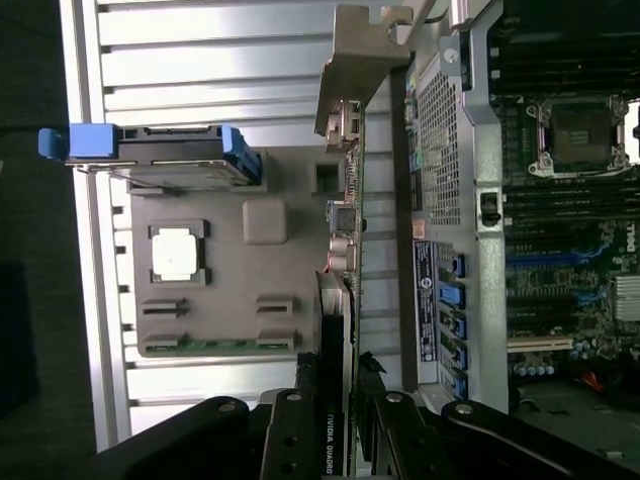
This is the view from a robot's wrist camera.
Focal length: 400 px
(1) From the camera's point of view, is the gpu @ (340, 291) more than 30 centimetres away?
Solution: Nope
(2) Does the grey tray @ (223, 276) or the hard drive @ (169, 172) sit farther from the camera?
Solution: The grey tray
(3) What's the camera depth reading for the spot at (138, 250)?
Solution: Approx. 39.0 centimetres
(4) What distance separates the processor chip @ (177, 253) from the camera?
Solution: Approx. 37.9 centimetres
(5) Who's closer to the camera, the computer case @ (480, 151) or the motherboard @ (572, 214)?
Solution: The computer case
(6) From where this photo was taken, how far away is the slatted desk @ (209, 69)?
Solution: Approx. 39.4 centimetres
